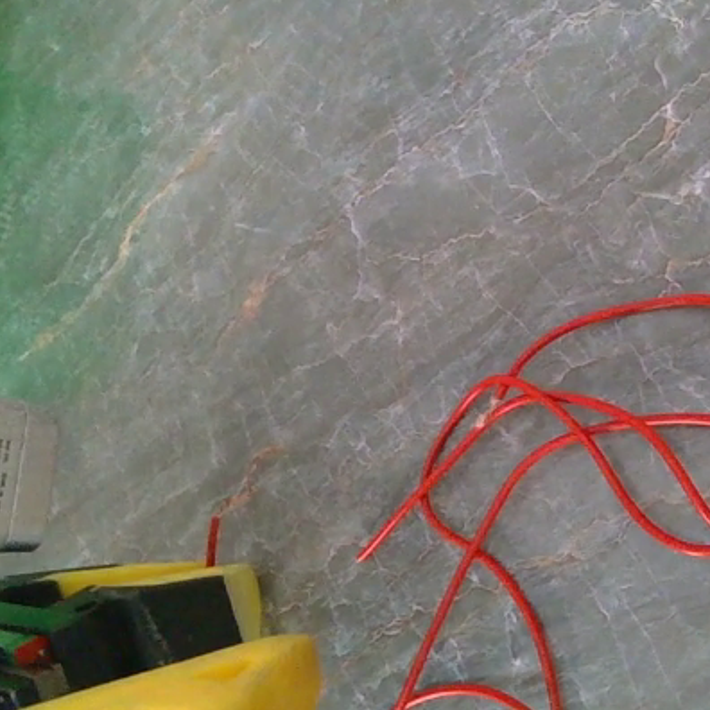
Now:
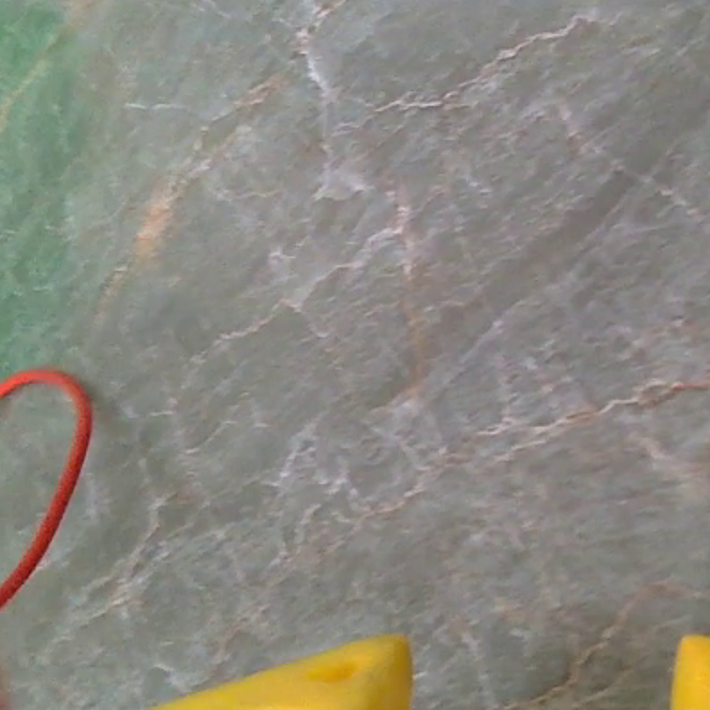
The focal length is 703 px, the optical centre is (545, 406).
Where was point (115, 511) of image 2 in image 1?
[230, 460]
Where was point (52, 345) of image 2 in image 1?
[184, 364]
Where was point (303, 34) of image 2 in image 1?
[348, 206]
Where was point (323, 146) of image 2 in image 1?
[358, 271]
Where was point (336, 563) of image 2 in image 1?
[358, 483]
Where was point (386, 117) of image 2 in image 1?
[392, 261]
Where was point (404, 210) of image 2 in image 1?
[399, 312]
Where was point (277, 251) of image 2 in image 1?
[330, 324]
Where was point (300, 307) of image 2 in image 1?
[343, 355]
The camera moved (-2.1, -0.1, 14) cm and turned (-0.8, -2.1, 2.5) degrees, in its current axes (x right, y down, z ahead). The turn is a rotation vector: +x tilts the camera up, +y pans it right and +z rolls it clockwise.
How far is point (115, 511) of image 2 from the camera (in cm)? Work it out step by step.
In image 1: (230, 460)
Lens distortion: small
With the camera's turn undone = (230, 460) rotated by (0.8, 2.1, -2.5) degrees = (263, 462)
Parallax in x = 263 - 115 = 148 px
Pixels from centre = 263 - 545 = -282 px
Depth = (focal length * move right - pixels from centre * move ahead) / parallax = (703 * (-2.1) - (-282) * 14) / 148 = (-1476.3 - (-3948)) / 148 = 2471.7 / 148 = 16.7 cm
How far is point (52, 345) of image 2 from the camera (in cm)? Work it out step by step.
In image 1: (184, 364)
Lens distortion: small
With the camera's turn undone = (184, 364) rotated by (0.8, 2.1, -2.5) degrees = (214, 370)
Parallax in x = 214 - 52 = 162 px
Pixels from centre = 214 - 545 = -331 px
Depth = (focal length * move right - pixels from centre * move ahead) / parallax = (703 * (-2.1) - (-331) * 14) / 162 = (-1476.3 - (-4634)) / 162 = 3157.7 / 162 = 19.5 cm
